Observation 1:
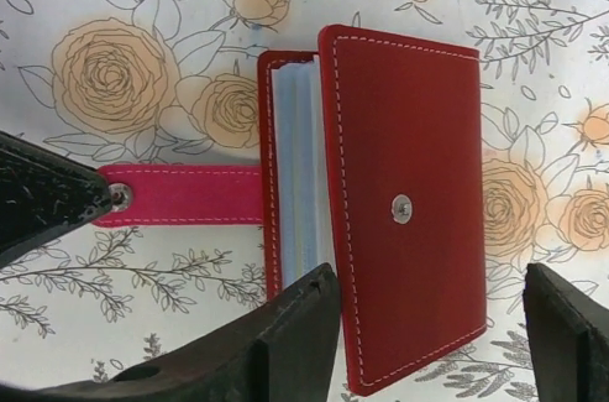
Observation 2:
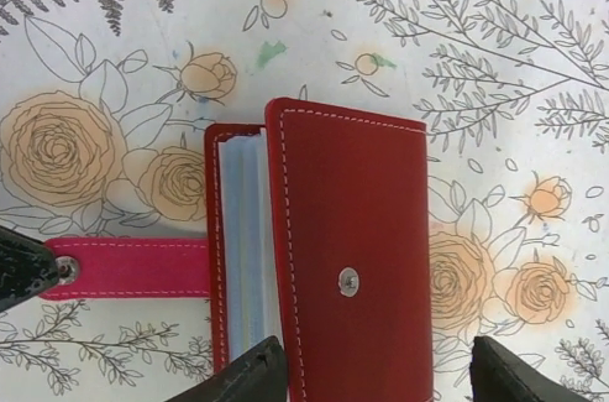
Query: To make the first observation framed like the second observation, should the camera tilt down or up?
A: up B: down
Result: A
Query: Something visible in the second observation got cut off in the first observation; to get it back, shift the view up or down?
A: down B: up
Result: B
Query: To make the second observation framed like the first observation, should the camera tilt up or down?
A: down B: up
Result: A
